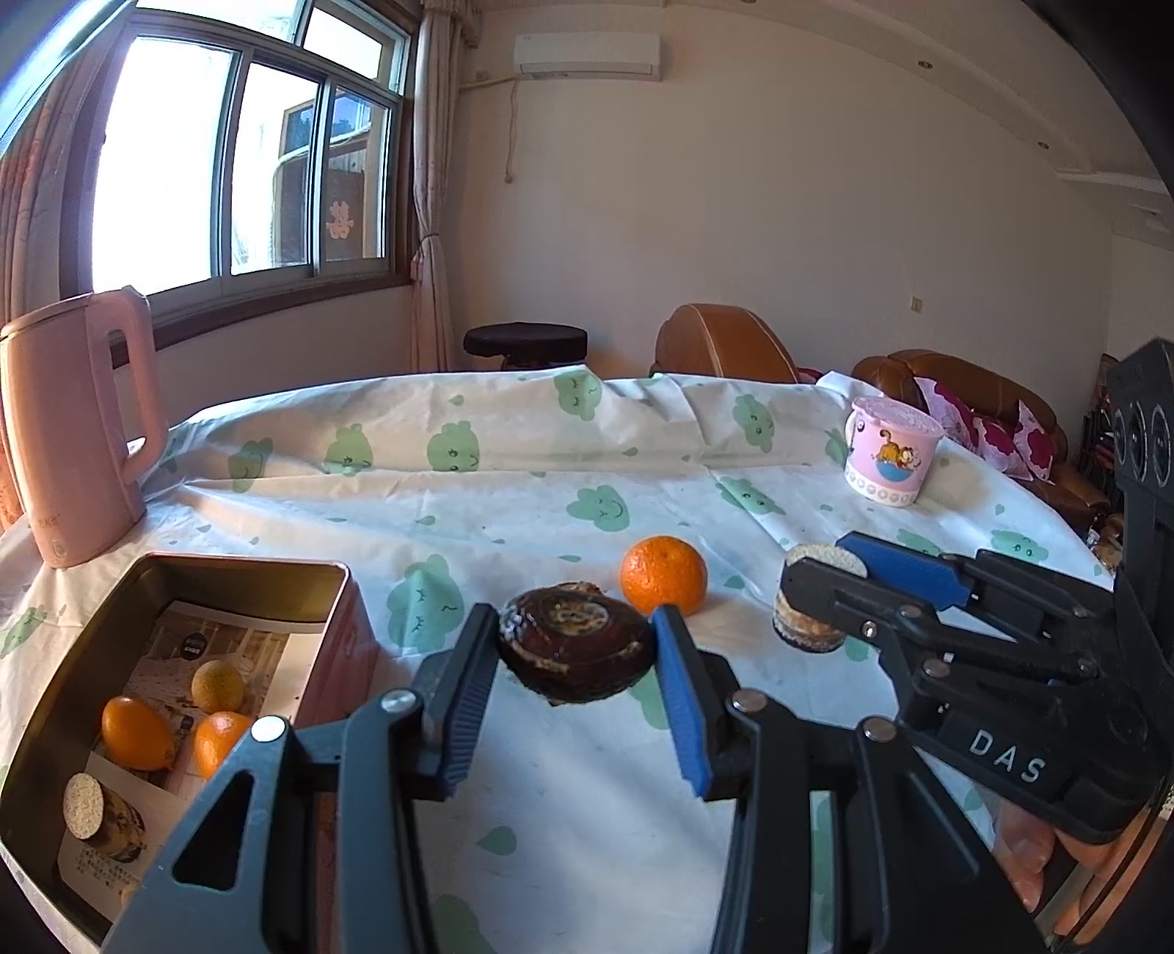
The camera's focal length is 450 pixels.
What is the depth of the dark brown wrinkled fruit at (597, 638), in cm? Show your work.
Actual size ≈ 3.9 cm
Edge pixels: (501, 657), (652, 628)
Apparent size = √((652 − 501)² + (657 − 628)²) = 154 px
Distance = focal length × actual size ÷ apparent size = 450 × 3.9 ÷ 154 = 11.4 cm
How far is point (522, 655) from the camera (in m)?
0.103
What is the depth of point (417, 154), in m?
1.595
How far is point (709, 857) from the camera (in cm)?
11.6
